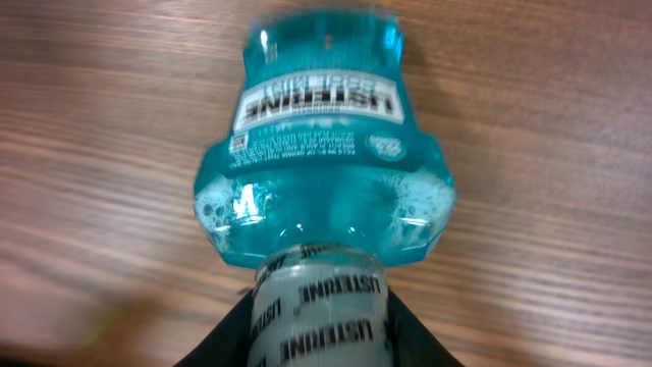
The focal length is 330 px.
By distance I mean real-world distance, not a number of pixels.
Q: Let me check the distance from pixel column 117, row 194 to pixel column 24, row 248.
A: About 105 millimetres, straight-line.
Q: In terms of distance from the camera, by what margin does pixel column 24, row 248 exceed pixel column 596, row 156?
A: By about 71 millimetres.
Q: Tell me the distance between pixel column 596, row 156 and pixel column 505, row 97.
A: About 65 millimetres.
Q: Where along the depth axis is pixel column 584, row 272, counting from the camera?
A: About 215 millimetres from the camera.
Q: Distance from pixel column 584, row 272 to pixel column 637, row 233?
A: Around 38 millimetres, point to point.
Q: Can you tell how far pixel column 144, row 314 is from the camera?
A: About 270 millimetres from the camera.
